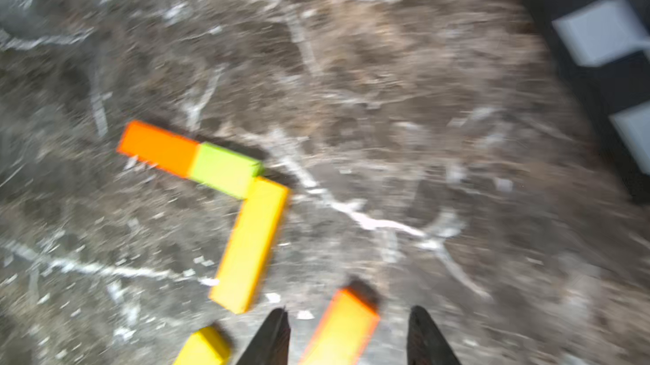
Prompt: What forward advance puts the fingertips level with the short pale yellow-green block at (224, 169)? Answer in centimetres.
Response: 14.8 cm

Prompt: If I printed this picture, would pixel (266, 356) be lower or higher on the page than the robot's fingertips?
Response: lower

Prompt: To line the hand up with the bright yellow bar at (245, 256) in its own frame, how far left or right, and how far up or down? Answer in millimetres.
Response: 75 mm to the left and 77 mm down

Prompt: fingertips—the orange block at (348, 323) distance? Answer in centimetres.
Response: 11.3 cm

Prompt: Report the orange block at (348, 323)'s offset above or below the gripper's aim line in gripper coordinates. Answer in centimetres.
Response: 9.3 cm down

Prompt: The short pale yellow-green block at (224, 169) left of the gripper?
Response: yes

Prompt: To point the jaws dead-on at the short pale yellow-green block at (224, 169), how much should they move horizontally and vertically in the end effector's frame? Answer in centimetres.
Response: 9.9 cm to the left and 3.4 cm down

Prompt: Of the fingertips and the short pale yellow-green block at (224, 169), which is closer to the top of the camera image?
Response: the short pale yellow-green block at (224, 169)

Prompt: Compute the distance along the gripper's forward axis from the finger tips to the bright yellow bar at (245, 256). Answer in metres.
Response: 0.104 m

